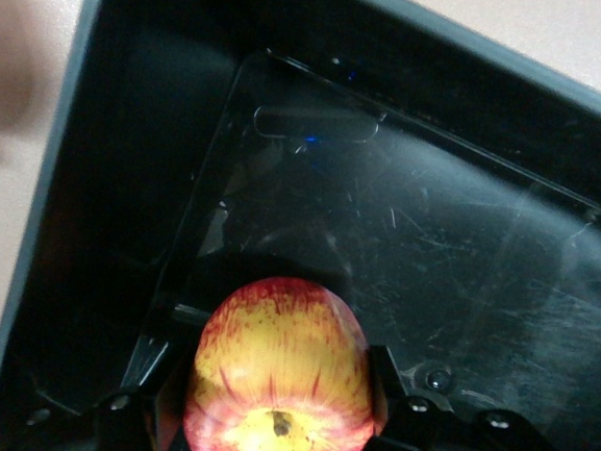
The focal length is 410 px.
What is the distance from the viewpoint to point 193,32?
12.0 centimetres

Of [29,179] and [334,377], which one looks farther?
[29,179]

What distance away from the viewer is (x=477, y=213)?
7.17 inches

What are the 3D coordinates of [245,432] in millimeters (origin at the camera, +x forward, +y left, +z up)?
(128, 18, -66)

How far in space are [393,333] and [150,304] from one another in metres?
0.120

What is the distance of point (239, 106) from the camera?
17.7 cm

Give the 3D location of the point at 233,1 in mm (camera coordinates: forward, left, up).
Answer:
(121, 20, 68)

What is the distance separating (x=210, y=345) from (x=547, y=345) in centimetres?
16.5

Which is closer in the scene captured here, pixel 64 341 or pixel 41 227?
pixel 41 227

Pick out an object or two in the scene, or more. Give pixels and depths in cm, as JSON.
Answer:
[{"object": "apple", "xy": [278, 380], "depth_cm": 12.1}]

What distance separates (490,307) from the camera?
19.3cm

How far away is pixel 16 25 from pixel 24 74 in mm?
20

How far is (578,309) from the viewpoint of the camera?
7.51 inches

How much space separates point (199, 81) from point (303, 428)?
122 mm

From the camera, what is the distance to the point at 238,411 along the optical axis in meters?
0.124

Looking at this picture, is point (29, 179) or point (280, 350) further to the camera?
point (29, 179)

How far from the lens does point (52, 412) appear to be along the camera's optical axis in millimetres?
107

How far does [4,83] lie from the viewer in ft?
0.603
